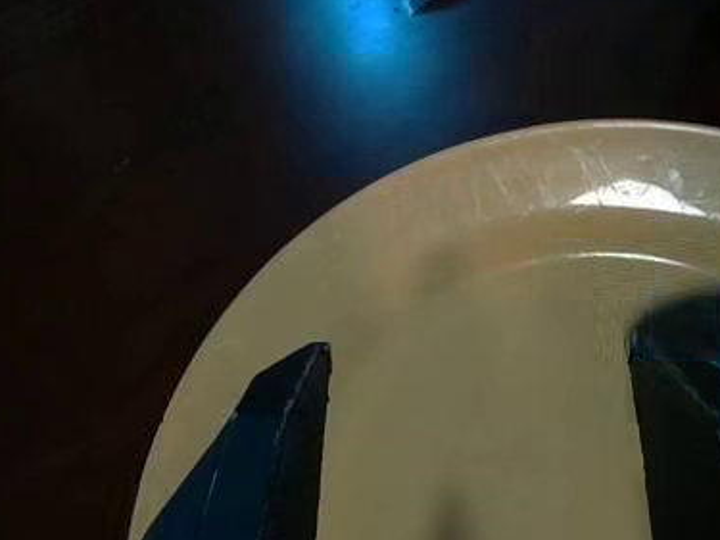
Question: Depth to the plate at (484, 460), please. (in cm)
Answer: Approx. 17.6 cm

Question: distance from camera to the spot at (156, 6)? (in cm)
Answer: Approx. 33.6 cm

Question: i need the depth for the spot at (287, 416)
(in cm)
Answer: Approx. 8.6 cm

